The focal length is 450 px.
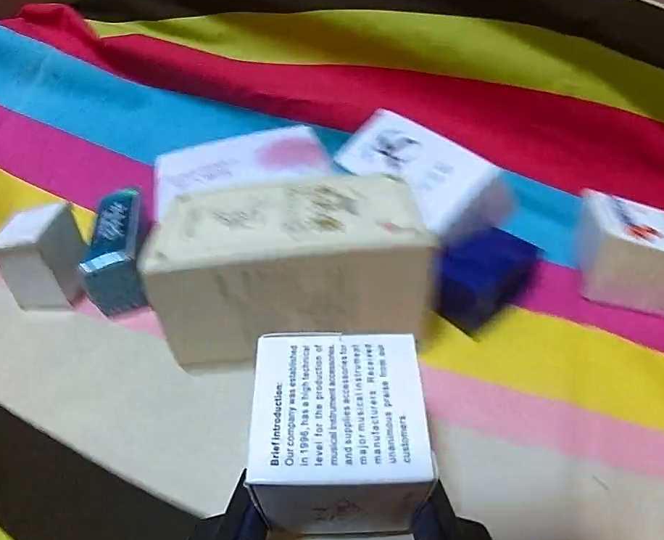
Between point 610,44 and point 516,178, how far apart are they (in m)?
0.11

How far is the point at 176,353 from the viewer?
0.16 metres

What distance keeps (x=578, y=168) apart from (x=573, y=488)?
19.6cm

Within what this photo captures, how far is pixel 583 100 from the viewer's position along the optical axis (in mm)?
223

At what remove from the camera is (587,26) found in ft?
0.64

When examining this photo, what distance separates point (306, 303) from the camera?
14.9 cm

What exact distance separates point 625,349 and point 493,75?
17.0 centimetres

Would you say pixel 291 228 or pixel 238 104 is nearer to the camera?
pixel 291 228

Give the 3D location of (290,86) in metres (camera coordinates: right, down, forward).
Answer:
(-0.026, -0.117, 0.266)

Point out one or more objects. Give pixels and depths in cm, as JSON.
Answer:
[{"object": "larger cream box", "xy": [286, 268], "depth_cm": 14.1}]

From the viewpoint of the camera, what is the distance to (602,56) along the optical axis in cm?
20.2

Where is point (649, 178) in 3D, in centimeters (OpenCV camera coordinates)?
(19.5, -6.9, 22.4)

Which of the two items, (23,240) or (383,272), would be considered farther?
(23,240)

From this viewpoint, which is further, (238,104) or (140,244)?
(238,104)

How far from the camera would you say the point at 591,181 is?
239 mm

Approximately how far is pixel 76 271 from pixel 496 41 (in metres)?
0.26

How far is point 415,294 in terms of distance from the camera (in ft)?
0.50

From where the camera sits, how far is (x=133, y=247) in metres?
0.18
